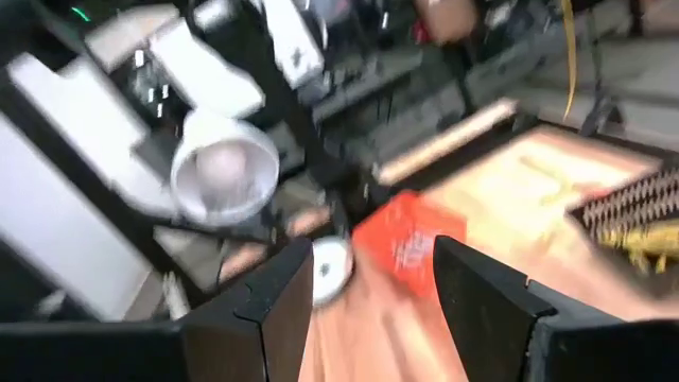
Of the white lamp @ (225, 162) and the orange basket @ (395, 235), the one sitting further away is the orange basket.
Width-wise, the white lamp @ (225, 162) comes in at 0.132 meters.
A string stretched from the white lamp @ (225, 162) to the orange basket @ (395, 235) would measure 0.284 meters.
